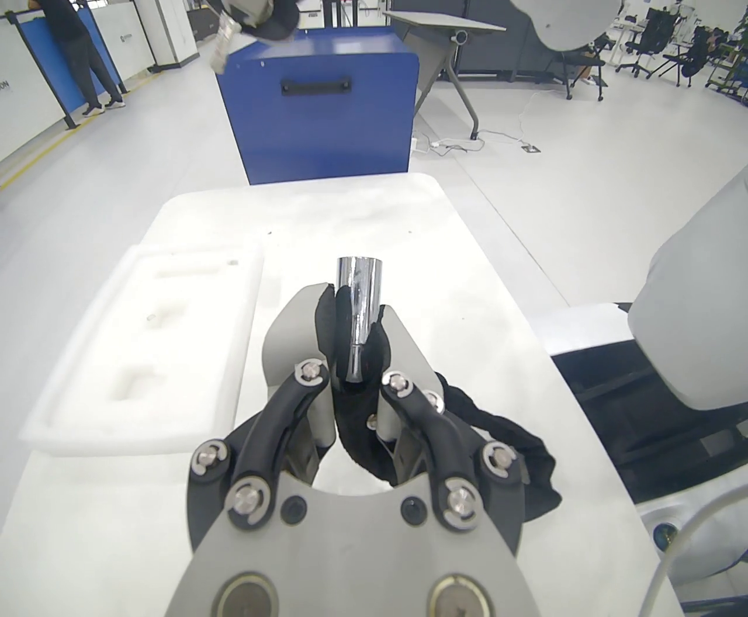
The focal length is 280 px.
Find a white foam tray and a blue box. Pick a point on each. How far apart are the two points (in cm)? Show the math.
White foam tray: at (146, 375), depth ≈ 29.7 cm
Blue box: at (325, 103), depth ≈ 56.7 cm
Offset in the image plane ≈ 53.1 cm
Depth offset = 56.7 − 29.7 = 27.0 cm
Straight-line distance = √(offset in the image plane² + depth offset²) = √(53.1² + 27.0²) = 59.6 cm
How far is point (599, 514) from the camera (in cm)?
22.6
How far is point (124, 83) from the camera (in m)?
3.990
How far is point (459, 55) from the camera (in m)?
3.174
